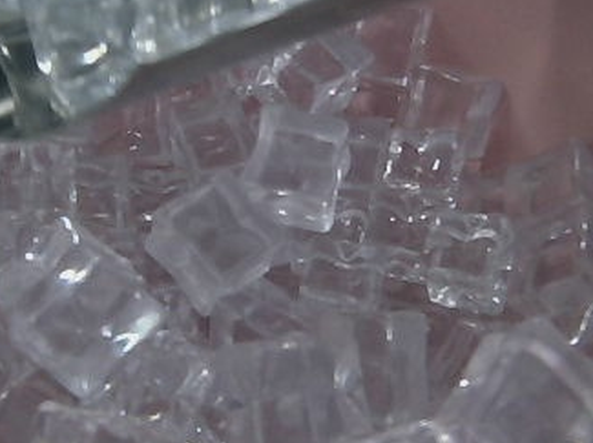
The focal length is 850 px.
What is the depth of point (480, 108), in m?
0.23
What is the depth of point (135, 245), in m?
0.20
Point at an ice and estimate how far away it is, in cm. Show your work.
Pixel: (227, 225)
Endpoints: (178, 197), (250, 281)
Size in the image = √((250 − 178)² + (281 − 197)²) = 111 px
Real size ≈ 2.7 cm
Depth = focal length × real size / size in the image = 850 × 2.7 / 111 = 20.7 cm
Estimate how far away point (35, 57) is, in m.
0.14
